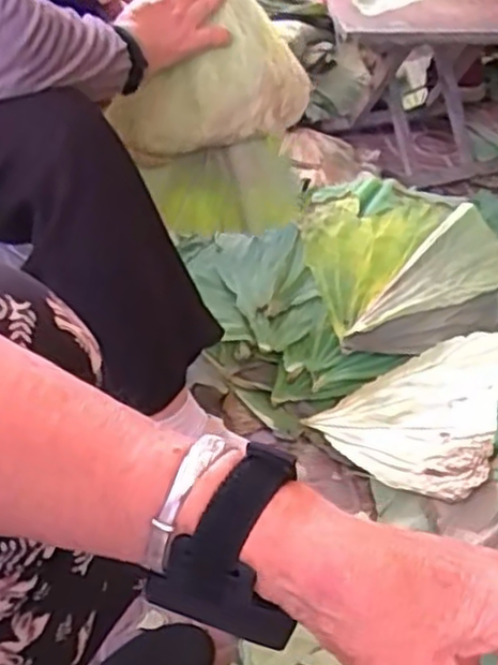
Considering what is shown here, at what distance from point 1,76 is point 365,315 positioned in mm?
522

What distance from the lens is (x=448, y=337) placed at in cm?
99.8

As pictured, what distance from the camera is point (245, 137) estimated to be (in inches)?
38.38

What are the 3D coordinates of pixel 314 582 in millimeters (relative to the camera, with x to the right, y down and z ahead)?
(25, 93, 270)

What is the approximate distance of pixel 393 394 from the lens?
3.139 feet

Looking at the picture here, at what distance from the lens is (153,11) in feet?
2.94

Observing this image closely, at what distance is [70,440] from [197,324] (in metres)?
0.51

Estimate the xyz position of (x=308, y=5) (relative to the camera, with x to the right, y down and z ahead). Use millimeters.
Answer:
(146, -711, 1771)

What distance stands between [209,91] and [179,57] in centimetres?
5.0

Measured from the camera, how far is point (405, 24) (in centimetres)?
114.6

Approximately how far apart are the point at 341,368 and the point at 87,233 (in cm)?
40.3

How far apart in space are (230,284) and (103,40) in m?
0.41

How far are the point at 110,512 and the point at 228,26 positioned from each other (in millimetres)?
798

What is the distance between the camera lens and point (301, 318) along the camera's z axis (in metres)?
1.04

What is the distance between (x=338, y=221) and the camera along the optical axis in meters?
1.11

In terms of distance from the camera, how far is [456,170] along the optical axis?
4.875 feet

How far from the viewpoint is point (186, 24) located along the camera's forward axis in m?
0.92

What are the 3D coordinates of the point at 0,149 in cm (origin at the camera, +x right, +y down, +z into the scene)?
(-20.8, -15.2, 70.9)
